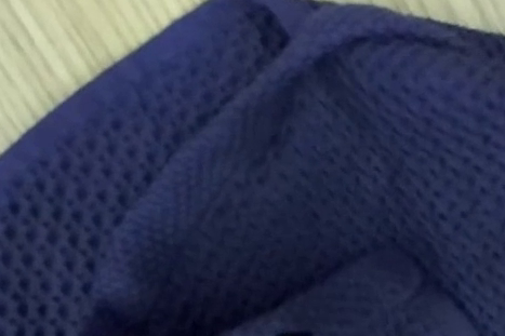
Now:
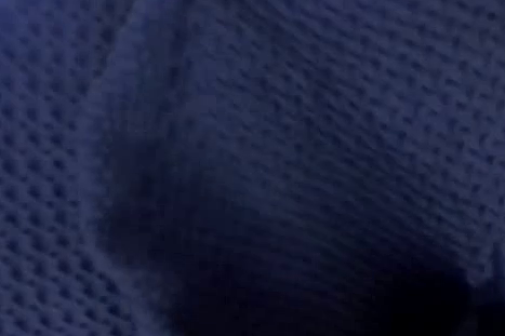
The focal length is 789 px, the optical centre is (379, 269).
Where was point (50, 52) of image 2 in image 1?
[177, 110]
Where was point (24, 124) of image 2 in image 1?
[142, 165]
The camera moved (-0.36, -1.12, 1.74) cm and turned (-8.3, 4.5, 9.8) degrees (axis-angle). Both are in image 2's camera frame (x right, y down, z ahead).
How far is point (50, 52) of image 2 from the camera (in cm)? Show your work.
Same point in image 1: (177, 110)
Lens distortion: small
With the camera's turn undone = (177, 110) rotated by (8.3, -4.5, -9.8) degrees = (64, 27)
Disparity in y = 27 - 52 = -25 px
Pixels from centre = 27 - 269 = -242 px
Depth = (focal length * move down - pixels from centre * move ahead) / disparity = (789 * (-1.12) - (-242) * 1.74) / (-25) = (-883.68 - (-421.08)) / (-25) = -462.6 / (-25) = 18.5 cm
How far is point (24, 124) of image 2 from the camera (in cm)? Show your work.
Same point in image 1: (142, 165)
Lens distortion: small
With the camera's turn undone = (142, 165) rotated by (8.3, -4.5, -9.8) degrees = (40, 92)
Disparity in y = 92 - 124 = -32 px
Pixels from centre = 92 - 269 = -177 px
Depth = (focal length * move down - pixels from centre * move ahead) / disparity = (789 * (-1.12) - (-177) * 1.74) / (-32) = (-883.68 - (-307.98)) / (-32) = -575.7 / (-32) = 18.0 cm
